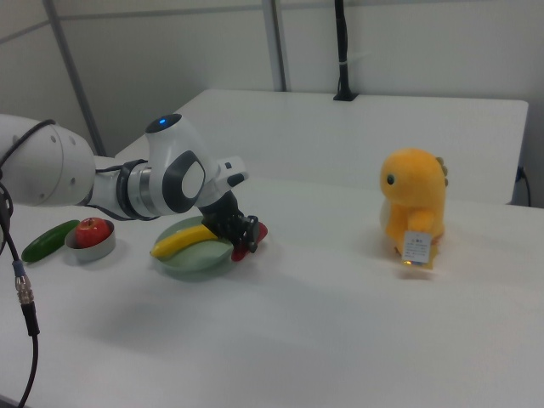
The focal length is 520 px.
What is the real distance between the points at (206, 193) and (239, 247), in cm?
21.2
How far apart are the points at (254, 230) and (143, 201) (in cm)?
26.3
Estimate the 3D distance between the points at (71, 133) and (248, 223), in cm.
43.6
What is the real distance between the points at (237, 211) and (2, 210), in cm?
53.5
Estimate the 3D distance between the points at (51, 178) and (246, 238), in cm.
50.5
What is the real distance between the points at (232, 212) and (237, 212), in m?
0.015
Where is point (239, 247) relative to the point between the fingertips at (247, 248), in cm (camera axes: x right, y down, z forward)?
-1.9, -0.1, 0.5
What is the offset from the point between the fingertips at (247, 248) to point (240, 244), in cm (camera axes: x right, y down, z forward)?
-1.5, -0.9, 1.0
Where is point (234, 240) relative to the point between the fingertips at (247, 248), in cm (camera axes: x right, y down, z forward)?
-2.9, -1.9, -1.1
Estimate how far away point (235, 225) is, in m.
1.048
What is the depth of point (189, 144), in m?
0.901
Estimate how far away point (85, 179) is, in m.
0.673
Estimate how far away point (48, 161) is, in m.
0.621
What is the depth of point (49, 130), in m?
0.641
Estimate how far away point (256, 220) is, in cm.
103.6
